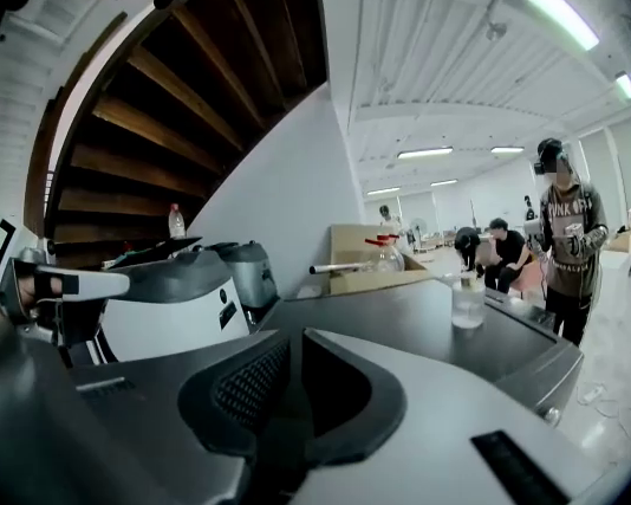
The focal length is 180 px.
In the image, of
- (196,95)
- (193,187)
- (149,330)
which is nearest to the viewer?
(149,330)

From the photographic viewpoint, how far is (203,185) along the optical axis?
1425 millimetres

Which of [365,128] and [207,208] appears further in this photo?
[365,128]

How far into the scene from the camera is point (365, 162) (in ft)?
11.95

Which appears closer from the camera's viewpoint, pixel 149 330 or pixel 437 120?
pixel 149 330

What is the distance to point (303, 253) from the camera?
1570 mm

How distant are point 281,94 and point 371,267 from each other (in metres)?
1.50

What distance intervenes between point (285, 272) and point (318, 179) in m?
0.88

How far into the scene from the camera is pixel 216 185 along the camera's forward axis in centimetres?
144.8

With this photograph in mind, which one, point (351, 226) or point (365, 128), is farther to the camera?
point (365, 128)

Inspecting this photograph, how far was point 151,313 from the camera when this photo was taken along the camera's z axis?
30.9cm

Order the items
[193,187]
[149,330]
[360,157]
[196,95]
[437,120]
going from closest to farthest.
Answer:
[149,330] < [196,95] < [193,187] < [437,120] < [360,157]

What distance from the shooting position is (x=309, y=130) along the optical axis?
140.7 centimetres

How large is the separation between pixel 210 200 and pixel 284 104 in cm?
111.0

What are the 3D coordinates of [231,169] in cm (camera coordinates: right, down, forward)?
(-76.7, -76.0, 143.1)

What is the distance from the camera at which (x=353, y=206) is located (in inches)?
59.60

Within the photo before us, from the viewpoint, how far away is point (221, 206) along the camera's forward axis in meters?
1.50

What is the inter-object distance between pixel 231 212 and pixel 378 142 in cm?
288.6

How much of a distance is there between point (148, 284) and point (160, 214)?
124.9 cm

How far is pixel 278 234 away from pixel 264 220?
7.12 inches

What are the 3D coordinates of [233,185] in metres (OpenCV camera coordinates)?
(-0.748, -0.619, 1.468)

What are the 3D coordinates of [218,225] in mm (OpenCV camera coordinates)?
(-921, -255, 1531)

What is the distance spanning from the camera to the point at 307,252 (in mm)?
1568
